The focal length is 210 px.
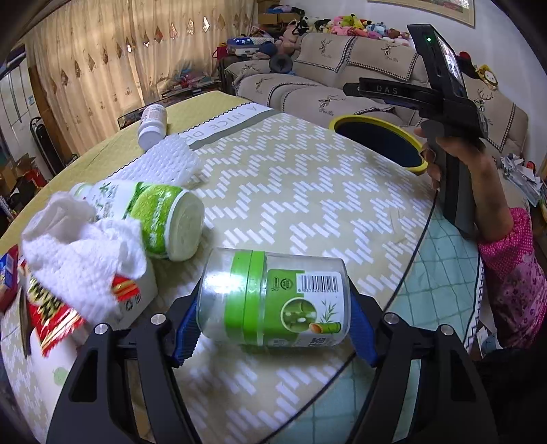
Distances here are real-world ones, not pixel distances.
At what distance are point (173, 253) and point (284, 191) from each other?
0.12 meters

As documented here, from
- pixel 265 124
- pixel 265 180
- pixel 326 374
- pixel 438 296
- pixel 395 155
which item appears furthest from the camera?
pixel 395 155

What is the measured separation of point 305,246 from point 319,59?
207.1 centimetres

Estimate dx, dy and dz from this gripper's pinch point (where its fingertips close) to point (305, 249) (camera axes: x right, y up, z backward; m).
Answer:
(0.027, 0.016, -0.032)

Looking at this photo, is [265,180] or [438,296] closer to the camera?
[438,296]

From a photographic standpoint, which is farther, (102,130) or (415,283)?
(102,130)

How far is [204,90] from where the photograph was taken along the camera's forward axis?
80.63 inches

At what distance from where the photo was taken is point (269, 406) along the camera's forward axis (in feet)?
0.30

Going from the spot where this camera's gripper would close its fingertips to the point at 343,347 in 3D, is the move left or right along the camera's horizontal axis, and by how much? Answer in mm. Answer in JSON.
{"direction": "right", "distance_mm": 47}

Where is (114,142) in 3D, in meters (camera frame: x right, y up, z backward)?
(-0.285, 0.151, -0.281)

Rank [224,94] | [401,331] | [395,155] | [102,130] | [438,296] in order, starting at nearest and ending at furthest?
[401,331] → [438,296] → [224,94] → [395,155] → [102,130]

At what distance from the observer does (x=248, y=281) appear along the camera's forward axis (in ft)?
0.31

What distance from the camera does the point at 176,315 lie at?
7.7 centimetres

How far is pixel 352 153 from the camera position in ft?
0.83

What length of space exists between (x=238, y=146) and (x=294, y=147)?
7.5cm

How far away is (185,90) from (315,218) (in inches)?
101.59

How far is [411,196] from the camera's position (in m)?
0.20

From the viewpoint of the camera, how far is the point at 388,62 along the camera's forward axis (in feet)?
3.27

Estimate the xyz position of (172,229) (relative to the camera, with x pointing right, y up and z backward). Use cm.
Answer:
(-6.1, -0.3, -12.0)

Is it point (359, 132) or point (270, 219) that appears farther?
point (359, 132)

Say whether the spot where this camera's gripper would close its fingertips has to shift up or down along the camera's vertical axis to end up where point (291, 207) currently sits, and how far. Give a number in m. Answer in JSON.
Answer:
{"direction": "up", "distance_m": 0.052}

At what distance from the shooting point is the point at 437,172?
178 mm

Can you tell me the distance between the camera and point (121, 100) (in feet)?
5.69

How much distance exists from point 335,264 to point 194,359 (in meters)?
0.11

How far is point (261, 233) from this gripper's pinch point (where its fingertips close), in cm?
5.1

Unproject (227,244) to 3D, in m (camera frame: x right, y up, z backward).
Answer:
(-0.035, -0.015, -0.166)

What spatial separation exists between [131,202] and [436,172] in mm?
292
